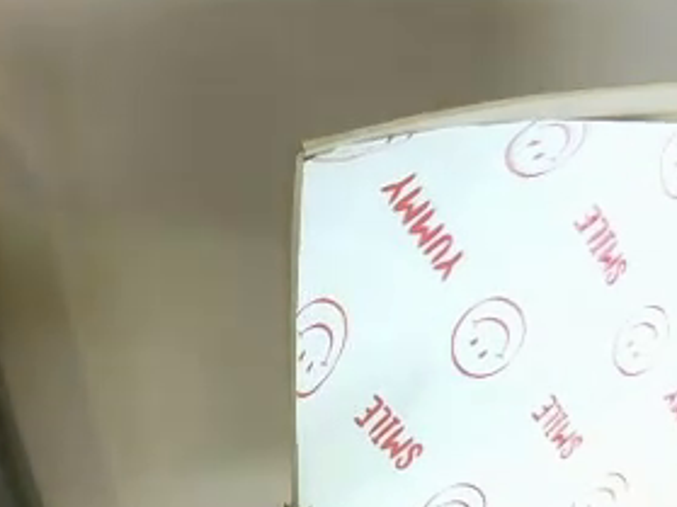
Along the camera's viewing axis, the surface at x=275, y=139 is 25.3 centimetres out.
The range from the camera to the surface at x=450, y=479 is 17.6 centimetres.
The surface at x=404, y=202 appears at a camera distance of 15.0 centimetres.
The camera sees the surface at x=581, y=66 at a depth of 25.7 centimetres.
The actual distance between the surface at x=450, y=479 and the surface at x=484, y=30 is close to 13.5 centimetres.
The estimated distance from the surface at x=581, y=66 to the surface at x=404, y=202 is 13.3 centimetres.
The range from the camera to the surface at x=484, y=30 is 25.0 centimetres.
